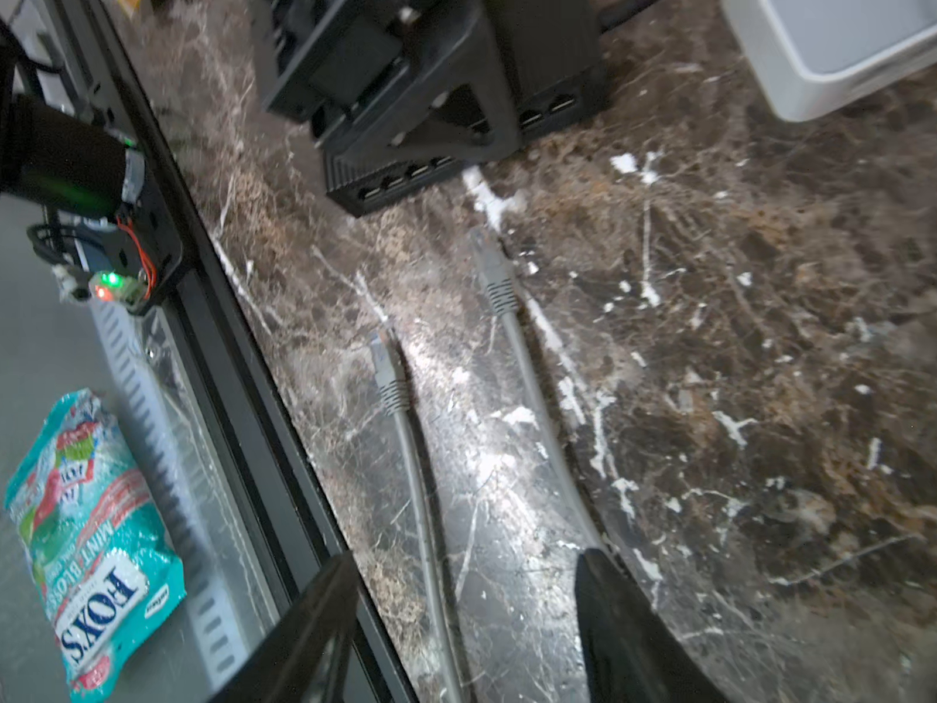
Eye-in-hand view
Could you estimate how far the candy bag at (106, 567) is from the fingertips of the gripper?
270 millimetres
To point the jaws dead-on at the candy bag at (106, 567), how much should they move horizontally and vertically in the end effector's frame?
left 216 millimetres, then down 130 millimetres
